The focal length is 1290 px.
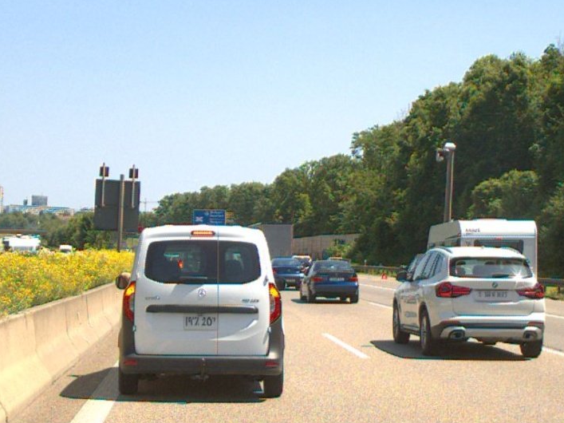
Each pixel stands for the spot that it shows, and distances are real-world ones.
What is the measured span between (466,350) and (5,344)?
1056 cm

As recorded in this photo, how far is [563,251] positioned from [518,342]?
55.7 metres

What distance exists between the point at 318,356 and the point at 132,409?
7533 mm

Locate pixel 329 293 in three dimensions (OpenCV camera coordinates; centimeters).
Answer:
(156, 256, 4220)

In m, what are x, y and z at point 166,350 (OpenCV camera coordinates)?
(-1.17, 1.35, 13.01)

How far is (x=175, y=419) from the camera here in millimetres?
11853

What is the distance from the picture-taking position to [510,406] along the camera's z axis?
13.3m

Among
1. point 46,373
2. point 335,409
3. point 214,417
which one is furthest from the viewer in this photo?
point 46,373

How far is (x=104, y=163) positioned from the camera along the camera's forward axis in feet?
171

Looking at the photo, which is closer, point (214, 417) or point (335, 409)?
point (214, 417)

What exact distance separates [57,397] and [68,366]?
3101 millimetres

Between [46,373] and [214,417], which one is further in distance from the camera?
[46,373]

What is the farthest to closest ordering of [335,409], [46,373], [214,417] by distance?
[46,373]
[335,409]
[214,417]

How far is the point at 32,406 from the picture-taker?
41.0 feet

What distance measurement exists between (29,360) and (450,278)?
796cm

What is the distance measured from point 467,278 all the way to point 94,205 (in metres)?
34.2

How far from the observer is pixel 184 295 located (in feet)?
42.8

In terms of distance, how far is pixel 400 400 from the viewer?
541 inches

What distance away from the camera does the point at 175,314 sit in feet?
42.8

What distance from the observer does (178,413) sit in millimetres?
12289

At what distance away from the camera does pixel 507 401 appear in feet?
45.1

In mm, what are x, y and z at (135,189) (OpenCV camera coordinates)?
(-5980, -856, 52320)
